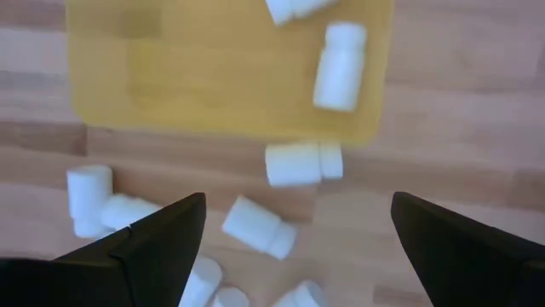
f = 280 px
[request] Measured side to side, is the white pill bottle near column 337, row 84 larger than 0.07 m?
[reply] No.
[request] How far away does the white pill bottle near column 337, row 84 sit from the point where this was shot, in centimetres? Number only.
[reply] 24
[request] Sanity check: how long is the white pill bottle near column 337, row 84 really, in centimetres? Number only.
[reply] 7
